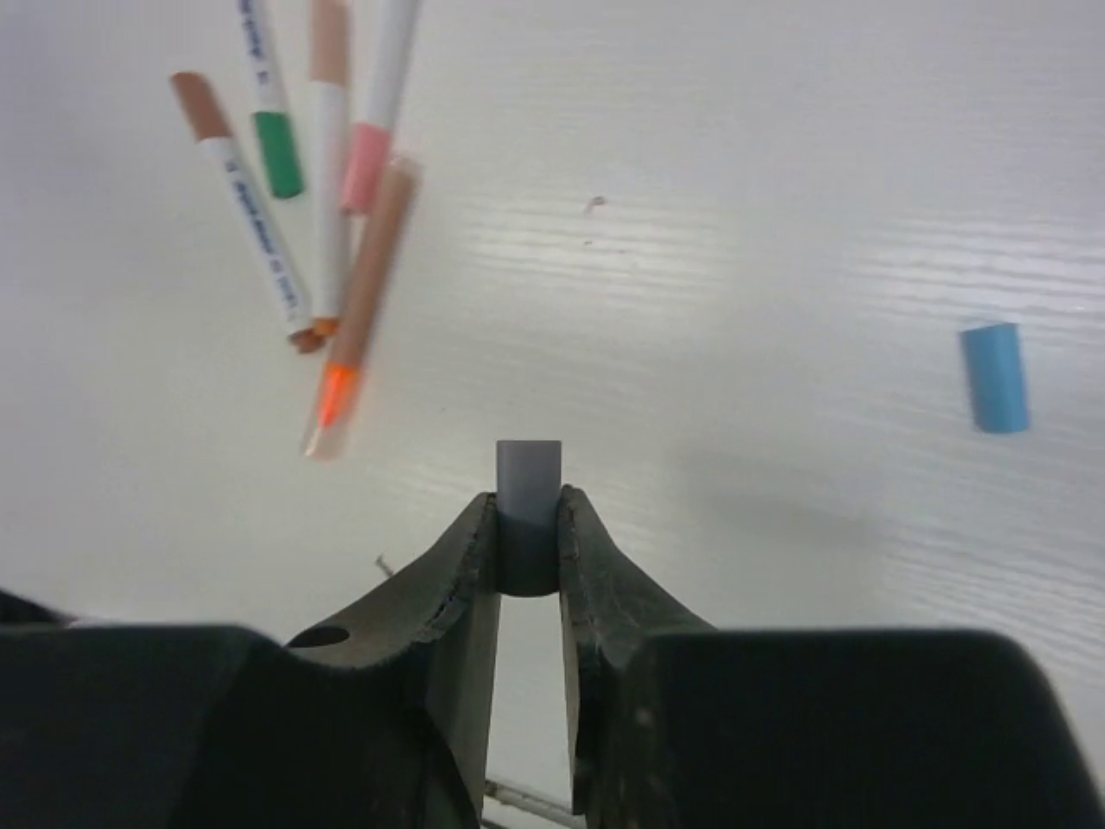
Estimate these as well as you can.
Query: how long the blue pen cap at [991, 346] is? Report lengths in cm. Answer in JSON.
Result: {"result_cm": 3.1}
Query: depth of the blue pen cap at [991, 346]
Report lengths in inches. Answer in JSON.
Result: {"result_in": 7.5}
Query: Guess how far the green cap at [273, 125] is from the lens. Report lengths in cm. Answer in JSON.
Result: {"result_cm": 25.8}
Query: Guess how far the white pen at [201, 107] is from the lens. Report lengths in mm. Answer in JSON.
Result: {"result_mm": 268}
